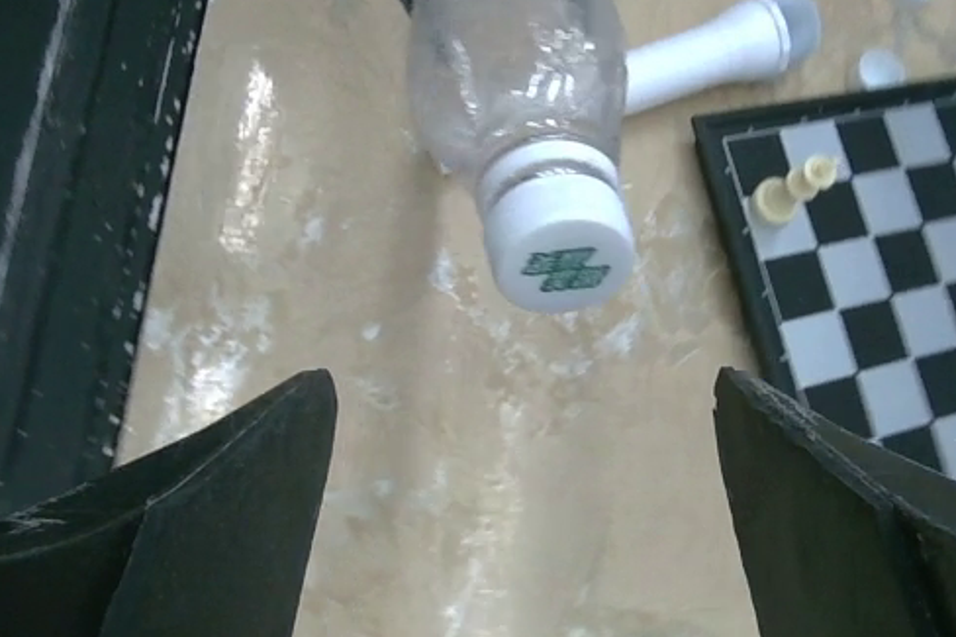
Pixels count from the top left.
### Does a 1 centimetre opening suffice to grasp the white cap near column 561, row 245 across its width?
no

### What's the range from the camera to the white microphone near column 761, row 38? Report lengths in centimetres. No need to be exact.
42 centimetres

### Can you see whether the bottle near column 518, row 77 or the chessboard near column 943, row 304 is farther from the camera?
the chessboard

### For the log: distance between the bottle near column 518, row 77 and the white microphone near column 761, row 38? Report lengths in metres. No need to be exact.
0.30 metres

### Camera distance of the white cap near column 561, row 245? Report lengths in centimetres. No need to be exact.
15 centimetres

